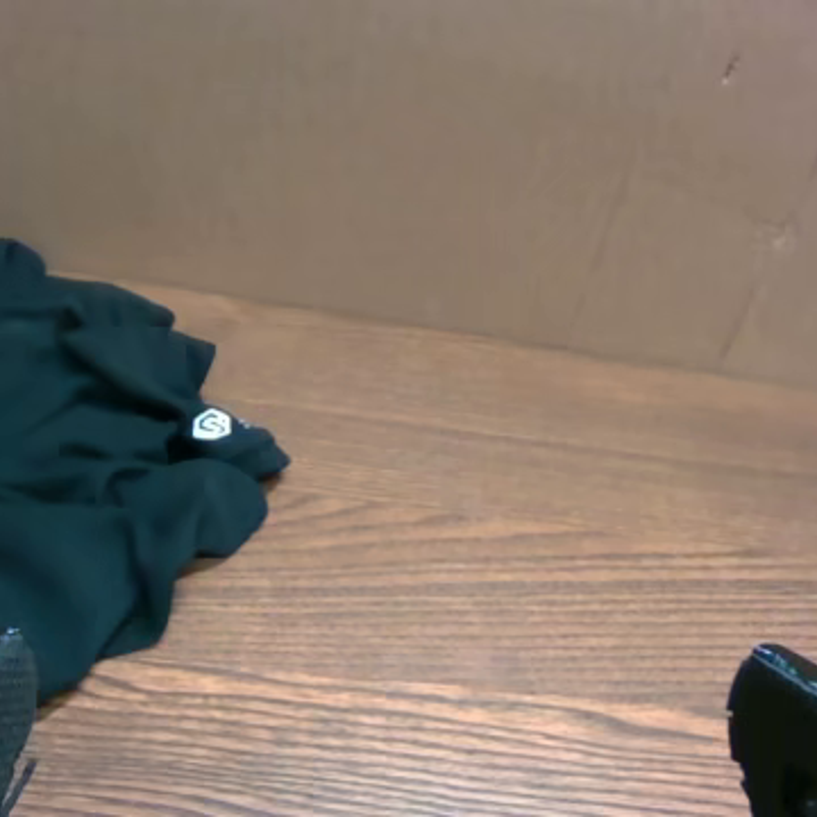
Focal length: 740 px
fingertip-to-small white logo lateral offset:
3.4 inches to the left.
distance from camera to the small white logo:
14.5 inches.
